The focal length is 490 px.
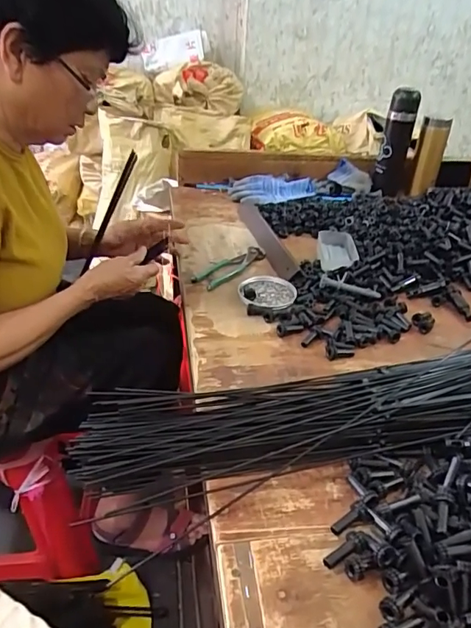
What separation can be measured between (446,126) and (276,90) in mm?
1623

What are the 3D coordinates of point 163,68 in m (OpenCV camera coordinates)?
(-0.325, -1.103, 2.206)

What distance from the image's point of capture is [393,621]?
1.208 feet

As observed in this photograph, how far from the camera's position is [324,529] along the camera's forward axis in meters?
0.440

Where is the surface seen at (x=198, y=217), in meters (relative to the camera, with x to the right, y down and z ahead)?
(-0.078, -0.203, 1.024)

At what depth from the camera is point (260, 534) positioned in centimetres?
43.5

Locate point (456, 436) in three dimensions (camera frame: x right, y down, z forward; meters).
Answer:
(0.231, 0.128, 0.505)

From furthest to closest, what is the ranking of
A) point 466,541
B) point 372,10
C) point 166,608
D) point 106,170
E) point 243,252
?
1. point 372,10
2. point 106,170
3. point 166,608
4. point 243,252
5. point 466,541

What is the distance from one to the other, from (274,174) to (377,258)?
0.429m

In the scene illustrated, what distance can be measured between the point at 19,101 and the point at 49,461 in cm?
63.0

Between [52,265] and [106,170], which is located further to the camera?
[106,170]

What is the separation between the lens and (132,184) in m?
1.971

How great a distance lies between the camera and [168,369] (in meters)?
0.806

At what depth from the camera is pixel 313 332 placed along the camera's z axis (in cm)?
67.9

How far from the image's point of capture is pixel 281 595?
39.1 centimetres

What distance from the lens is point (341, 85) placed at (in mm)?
2404

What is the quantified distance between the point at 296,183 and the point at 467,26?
183.4cm

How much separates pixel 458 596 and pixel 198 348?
395 mm

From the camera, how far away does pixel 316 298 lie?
29.56 inches

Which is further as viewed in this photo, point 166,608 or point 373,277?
point 166,608

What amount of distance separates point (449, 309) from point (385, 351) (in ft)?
0.549

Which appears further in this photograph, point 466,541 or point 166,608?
point 166,608

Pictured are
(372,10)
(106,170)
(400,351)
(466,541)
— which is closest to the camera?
(466,541)
